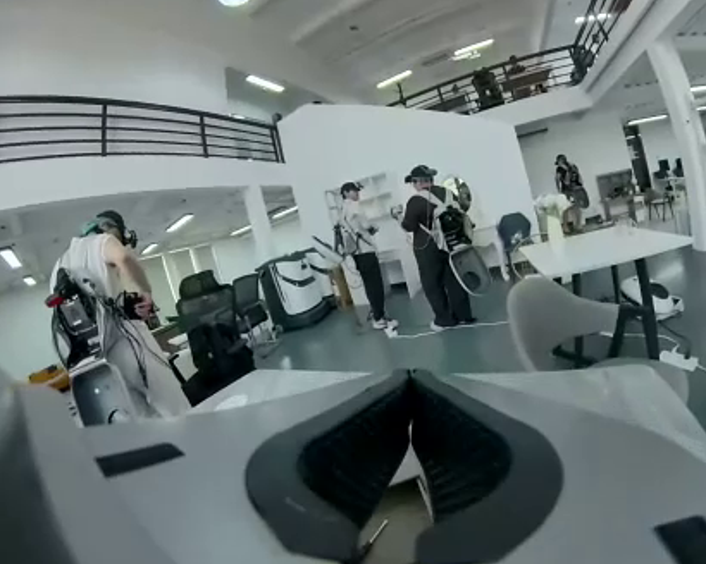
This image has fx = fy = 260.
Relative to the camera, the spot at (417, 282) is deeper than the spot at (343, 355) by 1.17m.
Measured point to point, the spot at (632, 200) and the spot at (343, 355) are 6.48m apart.
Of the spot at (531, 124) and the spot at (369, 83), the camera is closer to the spot at (531, 124).
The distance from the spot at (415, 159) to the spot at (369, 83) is 5.91m.
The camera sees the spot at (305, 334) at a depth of 3.67m.
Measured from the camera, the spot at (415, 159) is 3.42m away.
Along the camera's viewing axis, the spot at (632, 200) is 3.38m out.
